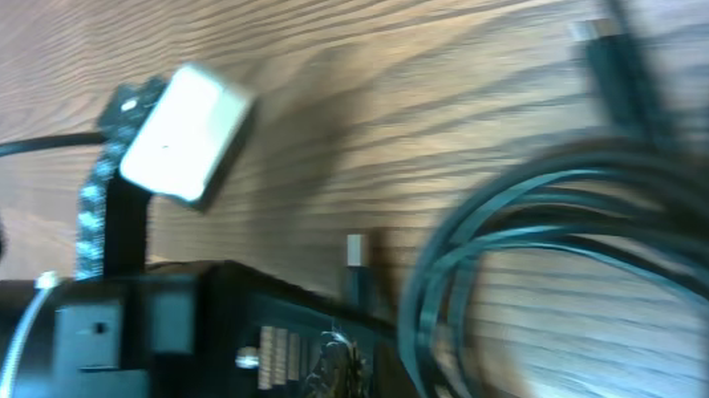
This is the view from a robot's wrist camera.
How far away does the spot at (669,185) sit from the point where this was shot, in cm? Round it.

I'd estimate 11 centimeters.

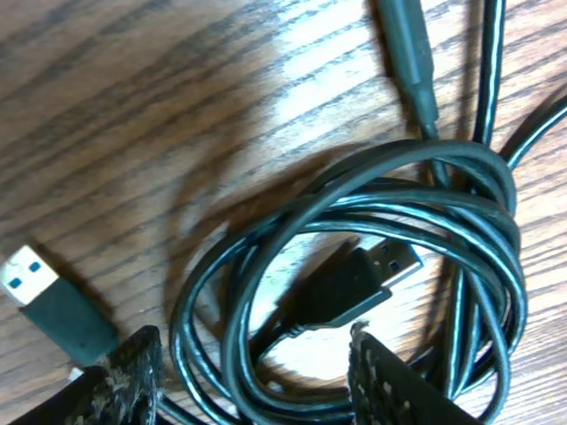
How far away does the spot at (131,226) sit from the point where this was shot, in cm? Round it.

I'd estimate 11 centimeters.

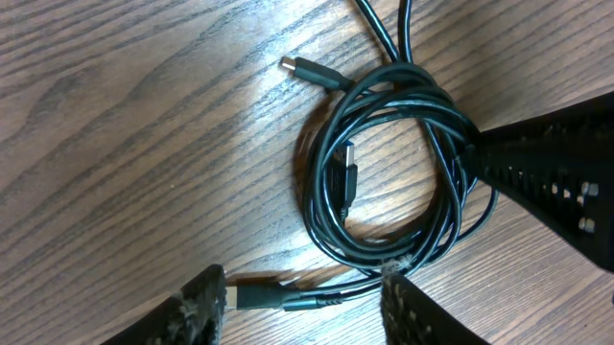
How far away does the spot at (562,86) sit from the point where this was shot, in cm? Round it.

I'd estimate 20 centimeters.

